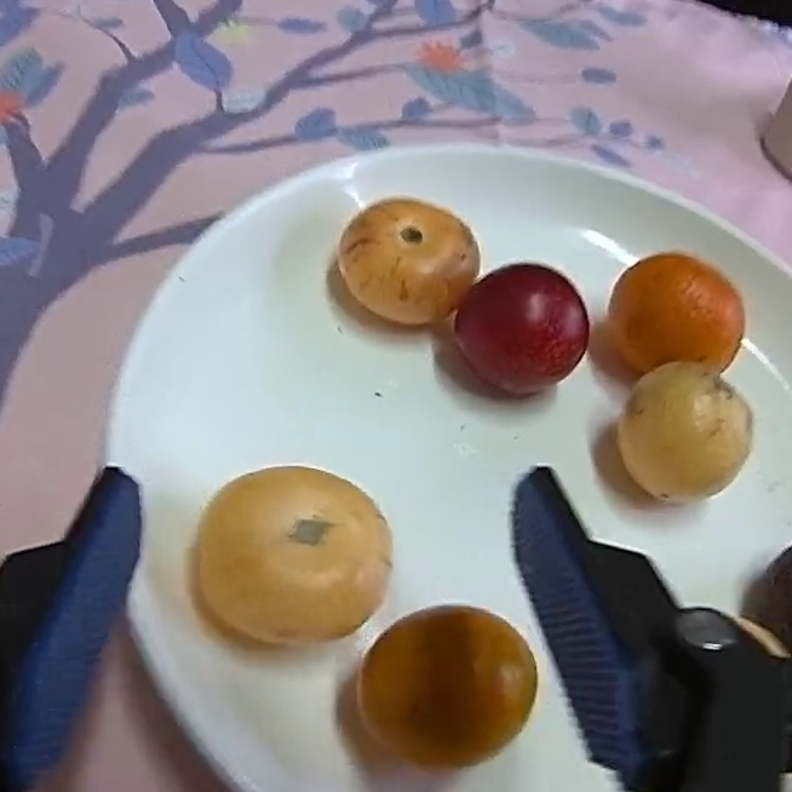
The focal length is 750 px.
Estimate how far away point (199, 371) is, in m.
0.20
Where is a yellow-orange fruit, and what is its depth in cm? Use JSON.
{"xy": [294, 556], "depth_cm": 14.7}
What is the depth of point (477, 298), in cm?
21.3
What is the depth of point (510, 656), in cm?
13.5
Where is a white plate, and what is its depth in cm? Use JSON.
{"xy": [288, 399], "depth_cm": 21.3}
